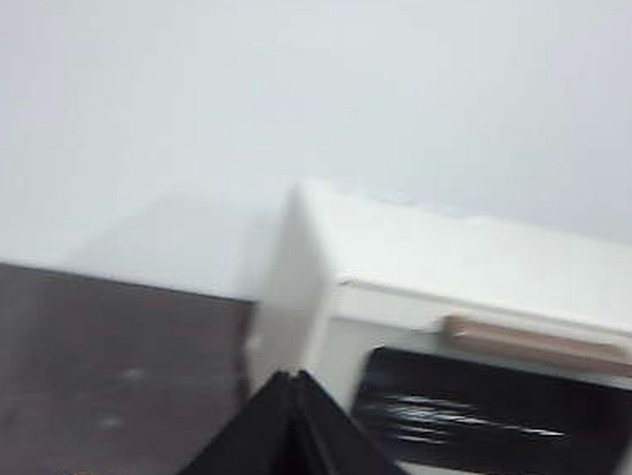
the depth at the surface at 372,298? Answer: Approximately 48.0 cm
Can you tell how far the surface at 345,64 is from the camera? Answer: Approximately 80.4 cm
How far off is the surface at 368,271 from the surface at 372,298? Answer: Approximately 1.7 cm
